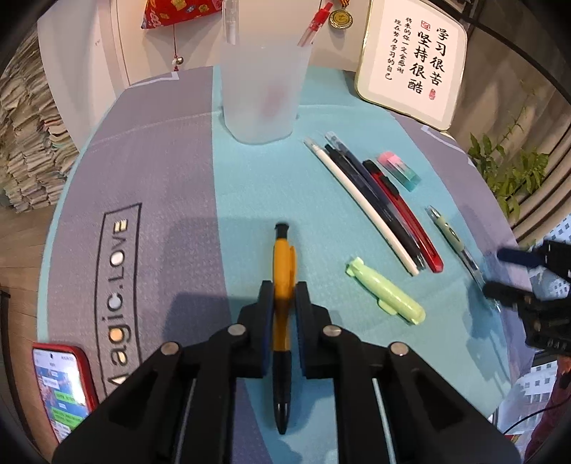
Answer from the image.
**From the camera, how far is the point at [141, 198], in mm?**
approximately 146 millimetres

**Could you tell me how far apart the point at [157, 172] and the point at [174, 194] really are, in mm?**
approximately 34 millimetres

**How far does the point at [148, 105] sit from the point at [258, 396], in mm?**
approximately 335 millimetres

**Is it the point at [148, 105] or the point at [258, 396] that's closer to the camera?**
the point at [258, 396]

**Give me the depth of the point at [446, 224]. Answer in mm.**
approximately 169 millimetres

**If I'm looking through this camera, how far away is the point at [228, 277], in mm?**
approximately 129 millimetres

